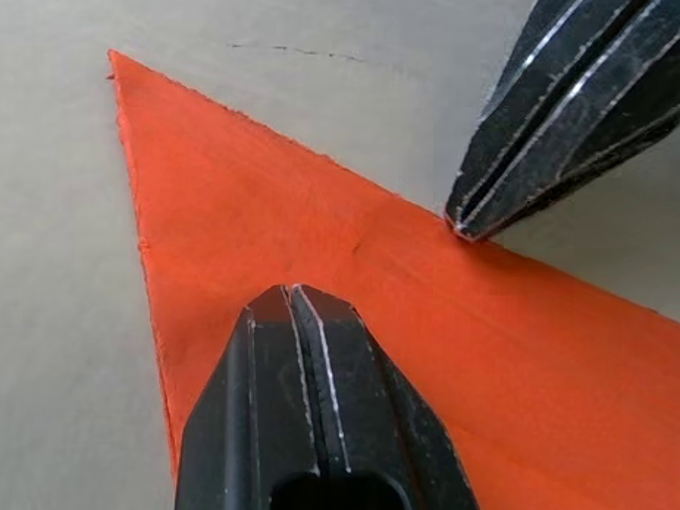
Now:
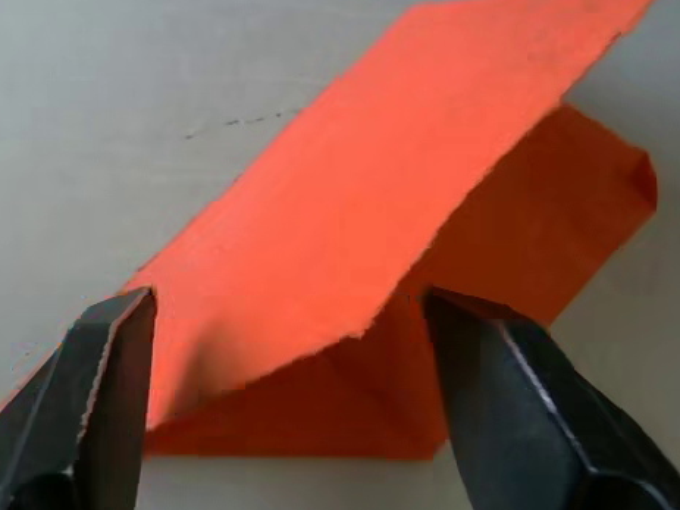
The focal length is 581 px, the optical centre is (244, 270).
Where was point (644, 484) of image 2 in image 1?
on the gripper
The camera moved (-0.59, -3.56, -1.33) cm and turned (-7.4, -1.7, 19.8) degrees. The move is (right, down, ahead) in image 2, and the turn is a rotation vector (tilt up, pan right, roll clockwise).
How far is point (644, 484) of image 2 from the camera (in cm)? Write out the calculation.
In image 1: it moves with the camera, so can't triangulate
Depth ≈ 5.7 cm
